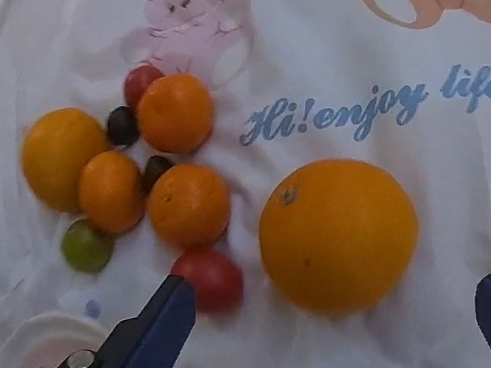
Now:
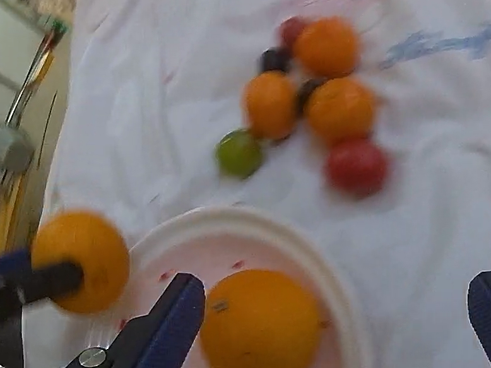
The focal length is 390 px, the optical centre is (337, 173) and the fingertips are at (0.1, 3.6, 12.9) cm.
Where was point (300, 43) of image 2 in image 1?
[142, 110]
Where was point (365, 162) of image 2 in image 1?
[214, 277]
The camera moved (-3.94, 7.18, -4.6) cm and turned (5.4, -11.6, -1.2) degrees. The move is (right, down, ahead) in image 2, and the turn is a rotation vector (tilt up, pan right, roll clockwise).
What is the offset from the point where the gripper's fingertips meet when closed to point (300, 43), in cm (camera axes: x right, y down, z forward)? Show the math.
Match in image 1: (142, 110)
Lens distortion: large, but it has little effect on this depth
Corrected for the turn = (142, 110) rotated by (-5.4, 11.6, 1.2) degrees = (235, 148)
Shift in y = 148 − 43 = 105 px
Pixels from centre = 148 − 173 = -25 px
Depth = (focal length × move down − pixels from centre × move ahead) ÷ shift = (390 × 7.18 − (-25) × (-4.6)) ÷ 105 = (2800.2 − 115) ÷ 105 = 2685.2 ÷ 105 = 25.6 cm
Right of the camera ≈ -2.5 cm
Down from the camera ≈ -8.9 cm
Offset = (right, down, depth) − fingertips = (-2.5, -8.9, 25.6) − (0.1, 3.6, 12.9) = (-2.6, -12.5, 12.7) cm
Would closing now pinch that exact spot? no
